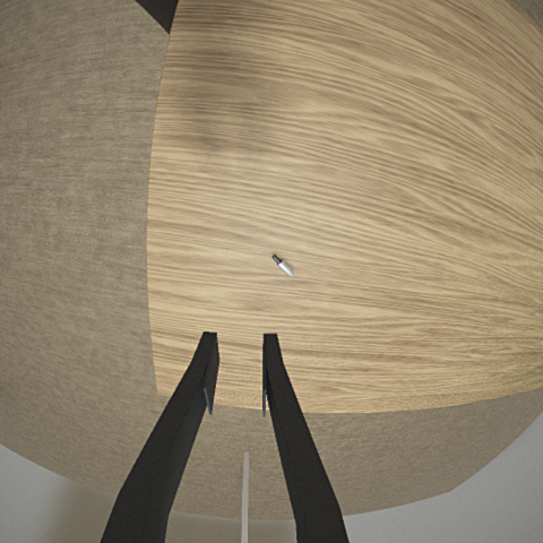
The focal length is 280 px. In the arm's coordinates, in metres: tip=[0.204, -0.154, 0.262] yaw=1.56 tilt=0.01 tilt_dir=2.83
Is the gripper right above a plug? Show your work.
Plug: pixel (283, 266)
Spot straight below the gripper: (251, 229)
Error right in the picture ≈ 0.037 m
Error up in the picture ≈ -0.042 m
Picture right, in the arm's axes = (cos(yaw), sin(yaw)) = (cos(1.56), sin(1.56)) = (0.011, 1.000)
Picture up, in the arm's axes = (-sin(yaw), cos(yaw)) = (-1.000, 0.011)
Move = error right × picture right + error up × picture up = 0.037 × (0.011, 1.000) + (-0.042) × (-1.000, 0.011) = (0.042, 0.037) m
New position = tip + move = (0.204, -0.154) + (0.042, 0.037) = (0.246, -0.117) m
Length of the move = √(0.042² + 0.037²) = 0.056 m
Lined up (within 0.02 m)? 0.056 ≥ 0.02, so no
